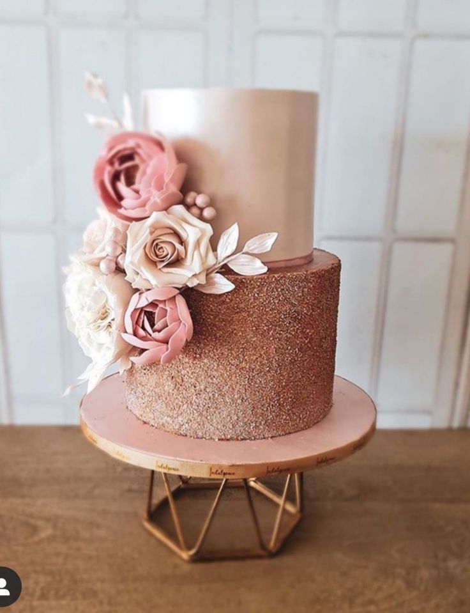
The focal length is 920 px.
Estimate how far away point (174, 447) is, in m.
0.883
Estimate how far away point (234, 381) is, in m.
0.887
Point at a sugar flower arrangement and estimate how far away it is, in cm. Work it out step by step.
Pixel: (145, 252)
Opposite edges: (128, 98), (140, 362)
Size in the image = sqrt((140 - 128)^2 + (362 - 98)^2) = 264 px
True size ≈ 24.1 cm
Depth = focal length * true size / size in the image = 920 * 24.1 / 264 = 84.0 cm
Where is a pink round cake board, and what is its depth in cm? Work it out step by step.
Pixel: (226, 454)
Opposite edges: (85, 436), (366, 438)
Size in the image = sqrt((366 - 85)^2 + (438 - 436)^2) = 281 px
True size ≈ 27.2 cm
Depth = focal length * true size / size in the image = 920 * 27.2 / 281 = 89.1 cm
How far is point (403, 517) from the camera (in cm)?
105.5
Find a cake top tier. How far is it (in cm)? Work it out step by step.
Pixel: (246, 157)
Opposite edges: (181, 89), (312, 245)
Size in the image = sqrt((312 - 181)^2 + (245 - 89)^2) = 204 px
True size ≈ 19.0 cm
Depth = focal length * true size / size in the image = 920 * 19.0 / 204 = 85.7 cm
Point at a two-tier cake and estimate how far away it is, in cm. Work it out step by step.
Pixel: (198, 274)
Opposite edges: (204, 90), (219, 438)
Size in the image = sqrt((219 - 204)^2 + (438 - 90)^2) = 348 px
True size ≈ 32.6 cm
Depth = focal length * true size / size in the image = 920 * 32.6 / 348 = 86.2 cm
